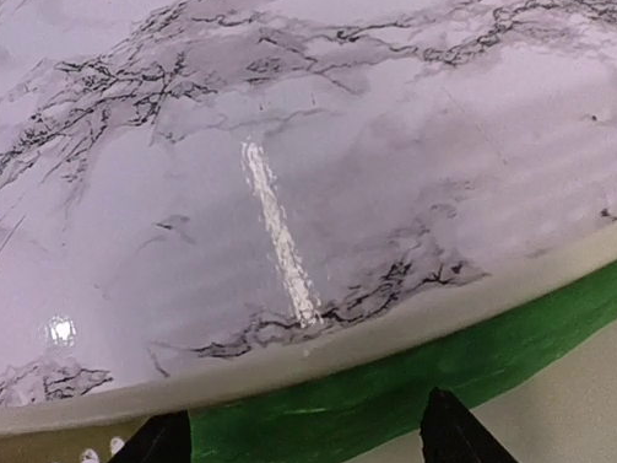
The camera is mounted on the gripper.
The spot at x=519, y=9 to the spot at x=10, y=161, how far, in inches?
10.0 inches
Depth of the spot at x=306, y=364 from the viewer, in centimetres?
14.1 centimetres
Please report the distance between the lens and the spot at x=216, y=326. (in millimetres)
148 millimetres
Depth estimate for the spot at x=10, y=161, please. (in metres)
0.175 metres
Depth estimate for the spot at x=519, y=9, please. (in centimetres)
15.2 centimetres
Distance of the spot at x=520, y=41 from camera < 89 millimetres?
no
